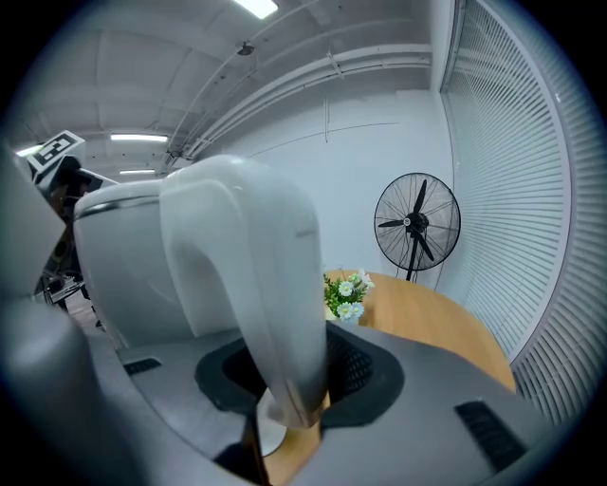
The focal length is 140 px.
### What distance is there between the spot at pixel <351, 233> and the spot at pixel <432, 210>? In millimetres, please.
Roughly 913 millimetres.

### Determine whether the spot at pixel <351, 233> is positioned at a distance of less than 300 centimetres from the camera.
Yes.

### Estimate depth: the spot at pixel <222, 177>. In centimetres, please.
Roughly 5.7 centimetres.

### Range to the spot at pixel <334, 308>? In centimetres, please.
Roughly 34.8 centimetres.

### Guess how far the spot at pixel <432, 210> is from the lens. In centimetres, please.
Roughly 80.7 centimetres.

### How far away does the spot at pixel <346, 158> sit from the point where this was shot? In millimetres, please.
Roughly 1486 millimetres.

